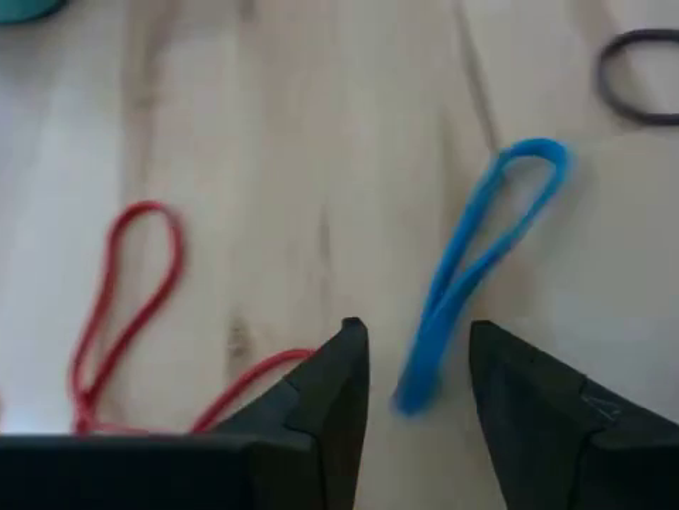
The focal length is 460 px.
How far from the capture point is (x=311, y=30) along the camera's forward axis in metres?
0.175

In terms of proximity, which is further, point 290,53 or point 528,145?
point 290,53

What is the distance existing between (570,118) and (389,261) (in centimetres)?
6.8

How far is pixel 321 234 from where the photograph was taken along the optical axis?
14.0cm

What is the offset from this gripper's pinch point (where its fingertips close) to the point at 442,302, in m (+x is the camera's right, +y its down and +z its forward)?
(0.007, -0.008, 0.010)

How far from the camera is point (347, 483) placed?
77 mm

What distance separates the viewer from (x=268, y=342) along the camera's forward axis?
5.18 inches

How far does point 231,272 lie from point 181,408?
4.1cm

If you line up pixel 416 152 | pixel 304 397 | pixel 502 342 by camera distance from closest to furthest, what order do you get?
1. pixel 304 397
2. pixel 502 342
3. pixel 416 152

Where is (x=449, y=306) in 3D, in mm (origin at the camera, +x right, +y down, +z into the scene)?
(29, 13, 118)

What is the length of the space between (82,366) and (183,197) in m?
0.062

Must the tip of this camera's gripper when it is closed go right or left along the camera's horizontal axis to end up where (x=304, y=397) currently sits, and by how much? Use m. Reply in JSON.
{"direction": "left", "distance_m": 0.025}

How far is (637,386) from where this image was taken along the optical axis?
0.322 ft

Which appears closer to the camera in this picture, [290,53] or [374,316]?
[374,316]

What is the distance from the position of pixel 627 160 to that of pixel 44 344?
0.187 meters

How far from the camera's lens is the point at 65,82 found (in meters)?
0.209

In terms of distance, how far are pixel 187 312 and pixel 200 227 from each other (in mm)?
29

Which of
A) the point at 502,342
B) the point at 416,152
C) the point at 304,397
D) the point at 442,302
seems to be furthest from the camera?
the point at 416,152

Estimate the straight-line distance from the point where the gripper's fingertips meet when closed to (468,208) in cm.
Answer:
4.2

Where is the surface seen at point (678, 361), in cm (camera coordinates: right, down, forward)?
(7.7, 2.4, 9.7)

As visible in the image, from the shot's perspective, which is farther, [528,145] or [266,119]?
[266,119]

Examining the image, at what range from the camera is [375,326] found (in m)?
0.123

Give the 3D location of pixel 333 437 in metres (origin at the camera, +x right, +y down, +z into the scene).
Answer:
(-0.001, 0.026, 0.065)

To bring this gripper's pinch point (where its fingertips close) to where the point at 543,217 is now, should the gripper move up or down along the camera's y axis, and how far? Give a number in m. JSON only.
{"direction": "up", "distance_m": 0.030}

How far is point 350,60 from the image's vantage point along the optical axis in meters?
0.164

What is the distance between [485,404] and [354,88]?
4.45 inches

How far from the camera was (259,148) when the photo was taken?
0.161 meters
